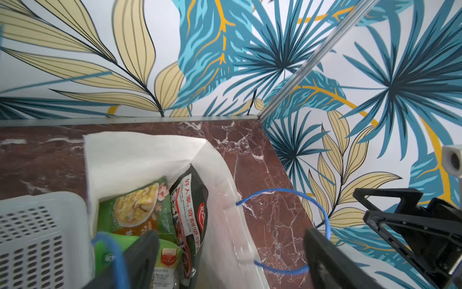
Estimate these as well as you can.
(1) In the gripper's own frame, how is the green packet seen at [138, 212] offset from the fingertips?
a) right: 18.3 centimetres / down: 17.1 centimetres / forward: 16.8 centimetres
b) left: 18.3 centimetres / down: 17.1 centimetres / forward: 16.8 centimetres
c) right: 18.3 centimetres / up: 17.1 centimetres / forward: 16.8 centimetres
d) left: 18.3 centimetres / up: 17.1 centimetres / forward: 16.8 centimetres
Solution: b
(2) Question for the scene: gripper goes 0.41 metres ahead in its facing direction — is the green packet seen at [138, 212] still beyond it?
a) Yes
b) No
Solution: b
